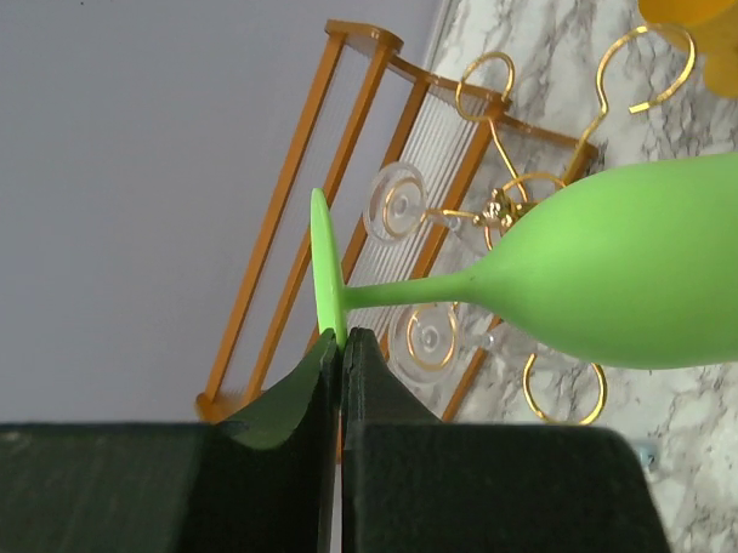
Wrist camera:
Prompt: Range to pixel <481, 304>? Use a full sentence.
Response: Pixel <481, 304> is at a depth of 16.8 centimeters.

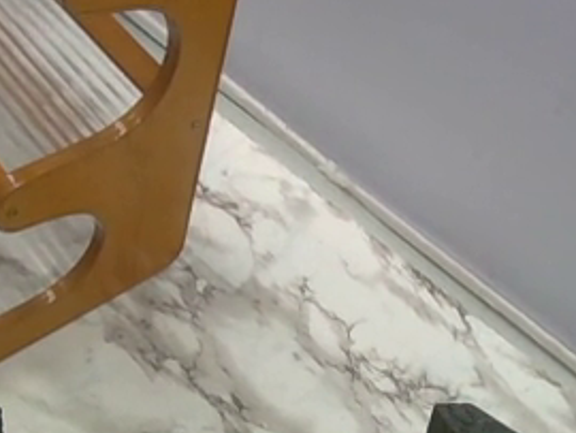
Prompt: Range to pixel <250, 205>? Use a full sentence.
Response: Pixel <250, 205> is at a depth of 69.6 centimeters.

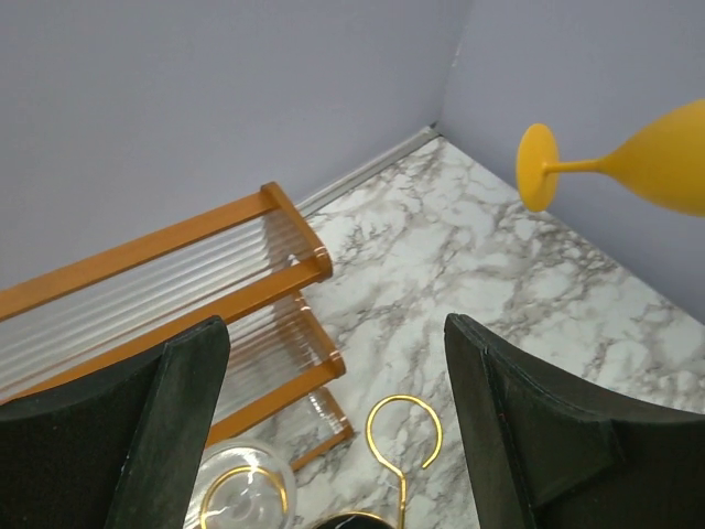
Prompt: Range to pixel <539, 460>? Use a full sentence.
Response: Pixel <539, 460> is at a depth of 7.4 centimeters.

